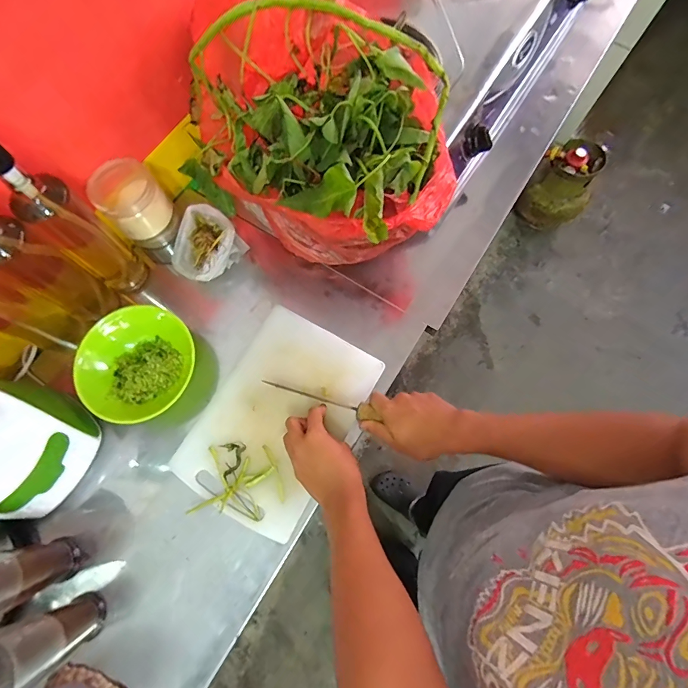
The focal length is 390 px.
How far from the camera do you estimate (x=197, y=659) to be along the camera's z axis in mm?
521

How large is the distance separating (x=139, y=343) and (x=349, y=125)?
17.55 inches

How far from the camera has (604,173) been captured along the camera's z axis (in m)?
1.502

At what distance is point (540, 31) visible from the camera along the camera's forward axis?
27.40 inches

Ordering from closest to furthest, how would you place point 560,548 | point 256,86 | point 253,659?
1. point 560,548
2. point 256,86
3. point 253,659

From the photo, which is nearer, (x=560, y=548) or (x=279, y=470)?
(x=560, y=548)

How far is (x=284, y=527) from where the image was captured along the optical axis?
55.7 centimetres

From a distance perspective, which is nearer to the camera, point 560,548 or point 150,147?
point 560,548

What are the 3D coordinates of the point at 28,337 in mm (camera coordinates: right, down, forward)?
(-442, -10, 549)

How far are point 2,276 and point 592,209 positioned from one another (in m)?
1.716

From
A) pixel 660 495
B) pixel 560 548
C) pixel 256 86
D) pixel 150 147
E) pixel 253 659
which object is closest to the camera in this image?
pixel 660 495

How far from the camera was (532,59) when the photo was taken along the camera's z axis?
2.333 feet

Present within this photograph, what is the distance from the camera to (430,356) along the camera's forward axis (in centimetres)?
139.6

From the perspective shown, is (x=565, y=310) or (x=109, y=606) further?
(x=565, y=310)

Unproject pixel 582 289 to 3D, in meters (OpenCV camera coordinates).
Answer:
(0.889, -0.204, 1.464)

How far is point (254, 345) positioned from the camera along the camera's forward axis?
0.615 m

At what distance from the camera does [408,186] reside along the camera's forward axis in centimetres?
45.9

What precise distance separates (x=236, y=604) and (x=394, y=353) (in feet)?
1.407

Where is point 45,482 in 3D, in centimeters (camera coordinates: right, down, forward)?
(-39.0, 18.1, 51.1)

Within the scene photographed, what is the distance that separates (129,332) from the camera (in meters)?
0.596

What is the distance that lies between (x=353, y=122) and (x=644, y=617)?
46.8cm

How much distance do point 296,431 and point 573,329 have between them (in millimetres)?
1281

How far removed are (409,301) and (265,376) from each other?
268 mm
